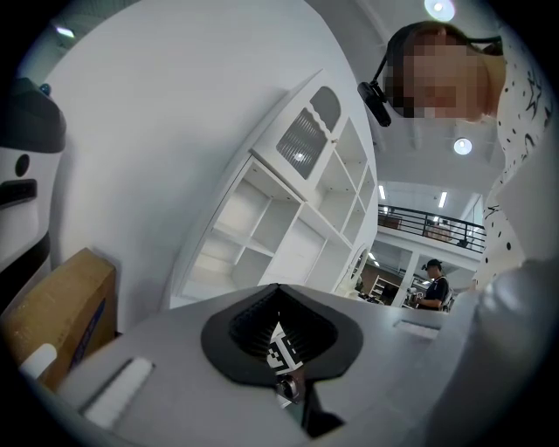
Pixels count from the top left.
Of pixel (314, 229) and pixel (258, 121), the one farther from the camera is pixel (314, 229).
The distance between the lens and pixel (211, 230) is 345 mm.
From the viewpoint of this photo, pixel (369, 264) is 5518 mm away.
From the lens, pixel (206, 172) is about 510 mm away.
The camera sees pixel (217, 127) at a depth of 484 mm.
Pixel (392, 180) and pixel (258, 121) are 5674 mm apart.
